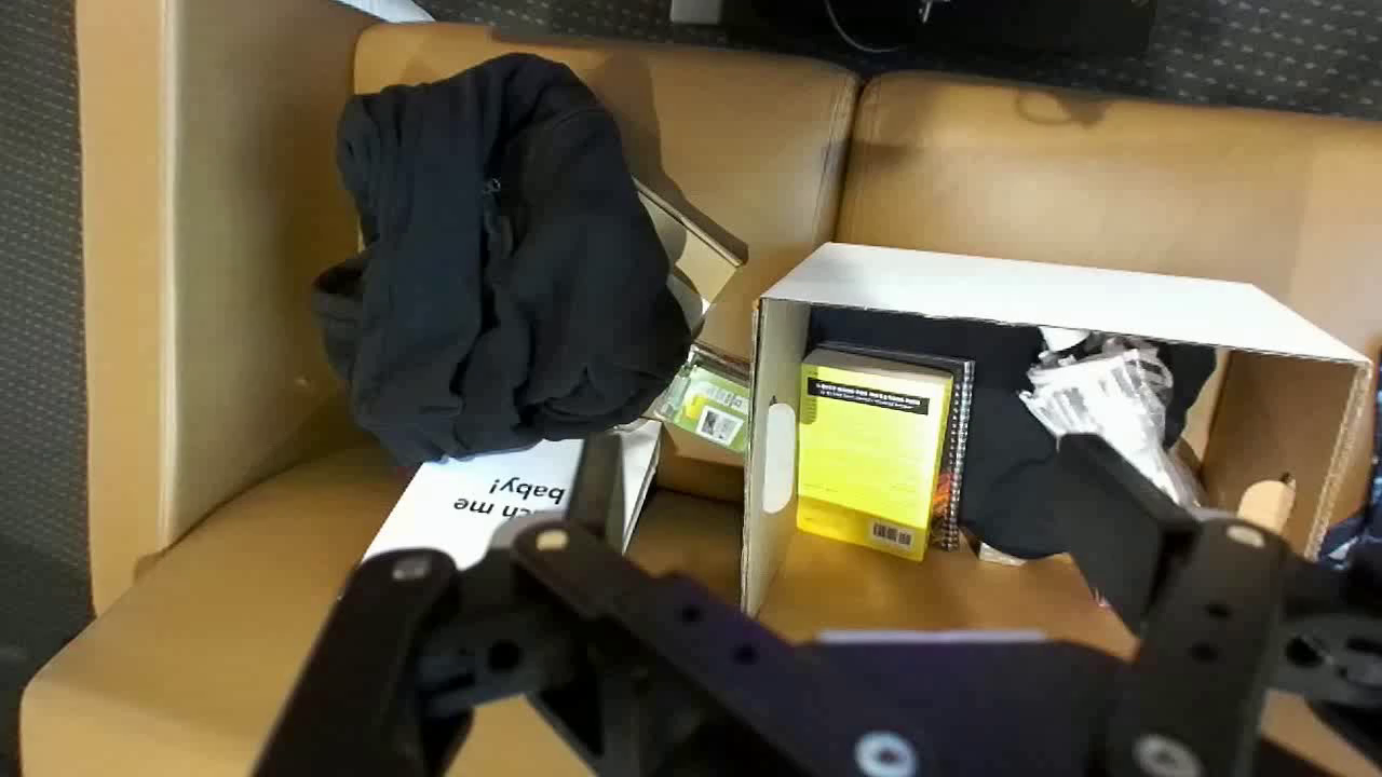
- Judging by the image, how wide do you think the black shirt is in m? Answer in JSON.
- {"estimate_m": 0.354}
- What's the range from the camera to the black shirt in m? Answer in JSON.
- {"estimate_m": 0.713}
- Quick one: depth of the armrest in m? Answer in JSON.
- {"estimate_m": 0.807}
